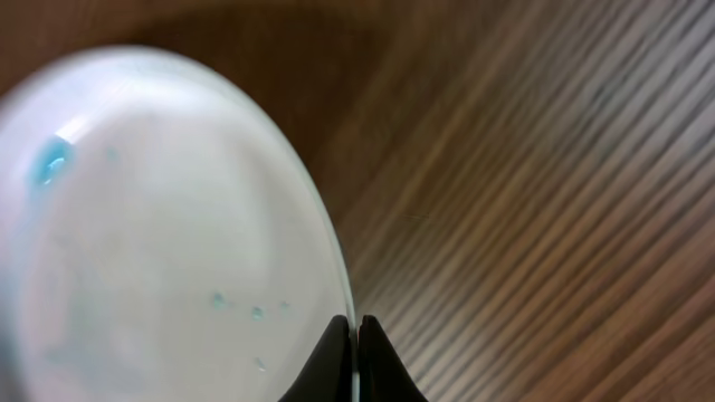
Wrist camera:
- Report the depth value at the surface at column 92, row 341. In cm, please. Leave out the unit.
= 12.9
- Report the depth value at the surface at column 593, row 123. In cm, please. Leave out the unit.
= 12.9
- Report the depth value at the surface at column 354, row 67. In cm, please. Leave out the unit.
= 13.0
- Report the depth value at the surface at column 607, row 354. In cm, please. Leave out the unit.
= 15.4
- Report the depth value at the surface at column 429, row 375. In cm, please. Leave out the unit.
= 16.6
